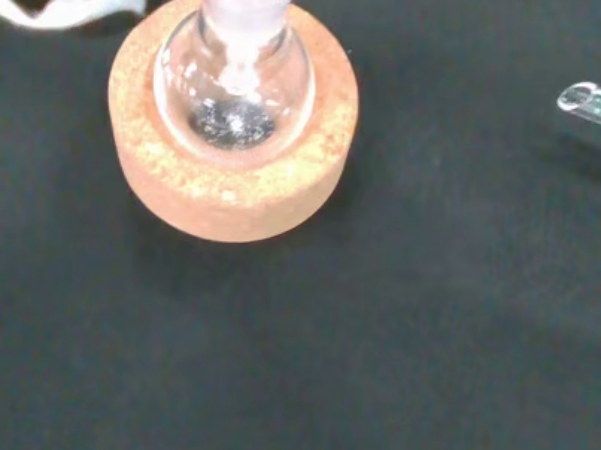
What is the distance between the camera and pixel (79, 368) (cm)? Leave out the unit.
28.0
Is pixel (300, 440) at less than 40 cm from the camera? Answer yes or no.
yes
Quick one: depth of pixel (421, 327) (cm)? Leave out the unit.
29.8
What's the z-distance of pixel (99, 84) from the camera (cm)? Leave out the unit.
32.2
